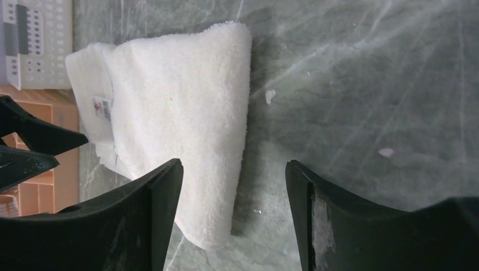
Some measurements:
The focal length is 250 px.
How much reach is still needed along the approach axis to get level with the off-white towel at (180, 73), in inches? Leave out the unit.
3.0
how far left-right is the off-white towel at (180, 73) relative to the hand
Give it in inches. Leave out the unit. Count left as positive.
1.7
